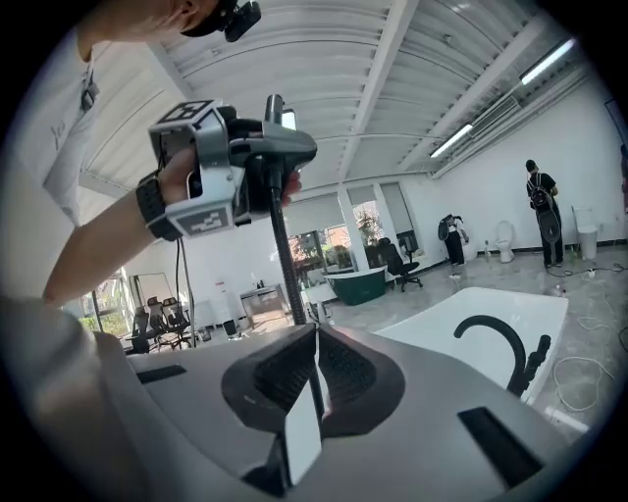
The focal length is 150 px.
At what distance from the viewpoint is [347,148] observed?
91.44 inches

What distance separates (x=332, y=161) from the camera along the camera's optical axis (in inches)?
108.09

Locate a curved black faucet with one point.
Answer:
(519, 353)

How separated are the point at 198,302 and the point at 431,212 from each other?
673.2 cm

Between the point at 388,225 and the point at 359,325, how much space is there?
103.56 inches

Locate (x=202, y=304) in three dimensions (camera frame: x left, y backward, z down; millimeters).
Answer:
(2857, -3051, 1277)

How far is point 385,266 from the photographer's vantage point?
3561mm

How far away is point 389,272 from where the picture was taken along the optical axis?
3.081 metres

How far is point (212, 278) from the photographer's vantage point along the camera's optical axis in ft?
10.523

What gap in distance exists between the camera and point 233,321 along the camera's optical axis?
2.800 metres

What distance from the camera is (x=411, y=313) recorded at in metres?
1.864

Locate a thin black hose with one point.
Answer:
(287,256)

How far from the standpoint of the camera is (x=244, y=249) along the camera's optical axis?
130.70 inches

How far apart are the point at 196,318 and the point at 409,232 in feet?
19.896

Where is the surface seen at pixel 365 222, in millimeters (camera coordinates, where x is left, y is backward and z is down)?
(-1237, -3634, -801)

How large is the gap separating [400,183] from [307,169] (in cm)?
271.5

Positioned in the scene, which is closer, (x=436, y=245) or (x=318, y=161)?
(x=318, y=161)

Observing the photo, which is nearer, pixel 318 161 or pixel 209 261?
pixel 318 161

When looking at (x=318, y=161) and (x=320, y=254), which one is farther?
(x=320, y=254)
